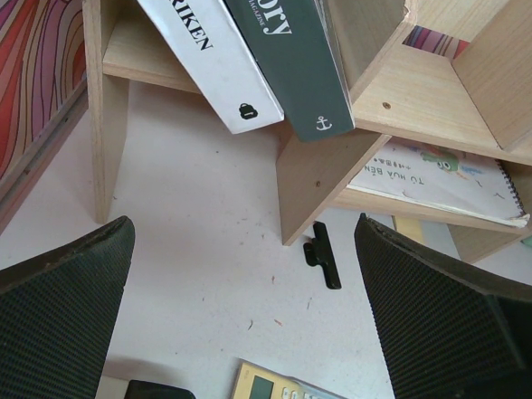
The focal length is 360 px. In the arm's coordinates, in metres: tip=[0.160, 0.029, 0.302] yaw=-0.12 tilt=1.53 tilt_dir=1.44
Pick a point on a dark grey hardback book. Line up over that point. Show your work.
Dark grey hardback book: pixel (277, 4)
Going straight down, the gripper lands at: (162, 359)
Error right in the picture ≈ 0.002 m
Error up in the picture ≈ 0.095 m
Picture right, in the arm's axes = (cos(yaw), sin(yaw)) = (cos(-0.12), sin(-0.12)) = (0.993, -0.120)
Picture up, in the arm's axes = (-sin(yaw), cos(yaw)) = (0.120, 0.993)
Move = error right × picture right + error up × picture up = 0.002 × (0.993, -0.120) + 0.095 × (0.120, 0.993) = (0.013, 0.094) m
Goal = tip + move = (0.160, 0.029) + (0.013, 0.094) = (0.173, 0.123) m
Distance to move = √(0.013² + 0.094²) = 0.095 m
Lined up before the move (within 0.02 m)? 0.095 ≥ 0.02, so no
